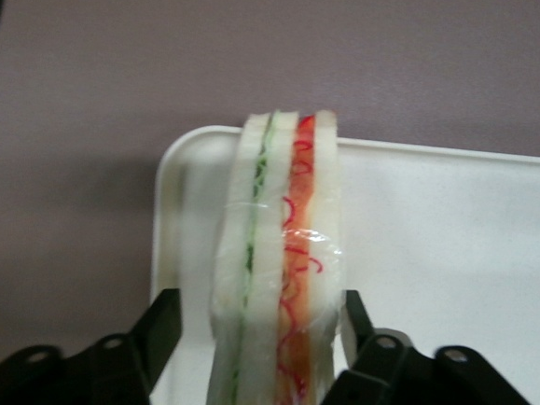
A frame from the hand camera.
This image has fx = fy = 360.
**Question:** What's the distance to the sandwich @ x=279, y=266 from the camera position (centimetres)? Tell me briefly.
**Answer:** Close to 14.0 centimetres.

**Question:** What left-right and up-down translation of the end effector aligns it with the sandwich @ x=279, y=266, leaving depth alone (centimetres)? Answer in a sentence.
**Answer:** You'd go 0.8 centimetres to the right and 2.5 centimetres up.

